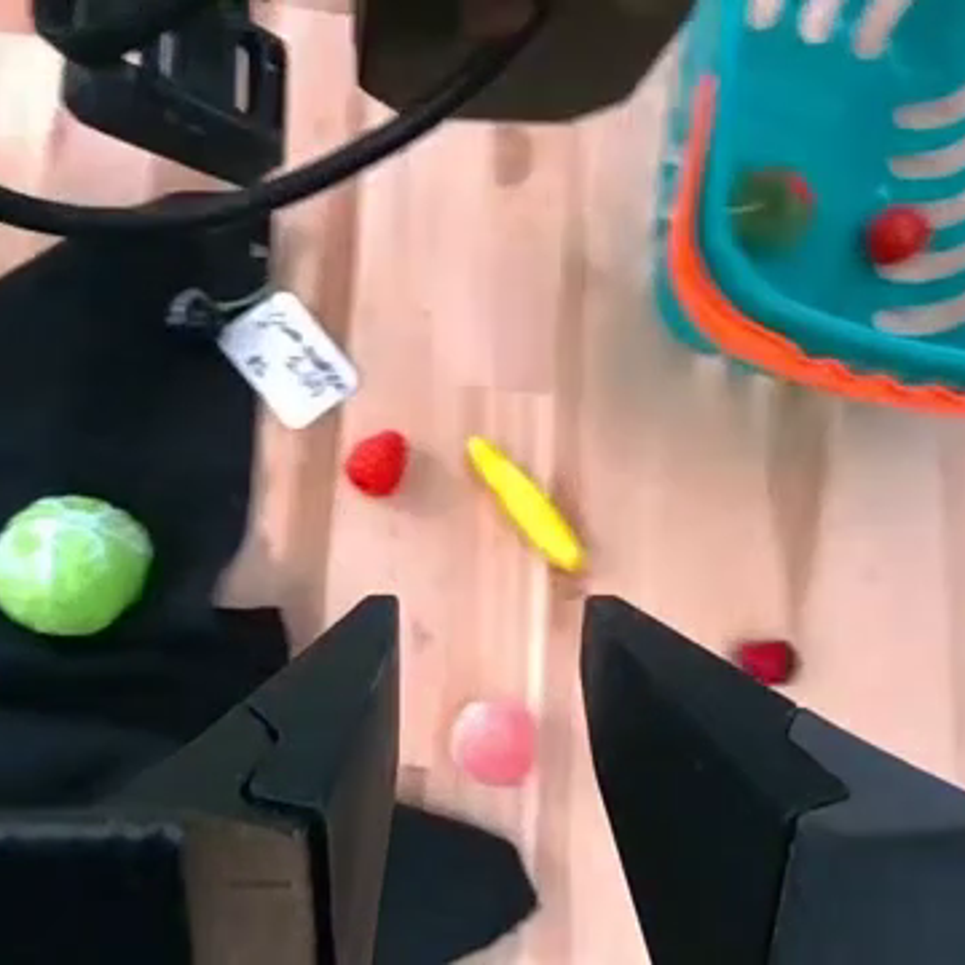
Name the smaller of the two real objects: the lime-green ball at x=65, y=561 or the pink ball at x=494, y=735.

pink ball

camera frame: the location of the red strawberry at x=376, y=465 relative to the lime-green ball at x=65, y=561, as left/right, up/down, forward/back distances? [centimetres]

right 10.1 / up 3.3 / forward 4.8

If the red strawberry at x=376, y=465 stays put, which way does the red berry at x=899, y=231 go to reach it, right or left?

left

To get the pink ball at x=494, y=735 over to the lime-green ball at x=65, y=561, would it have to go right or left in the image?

left

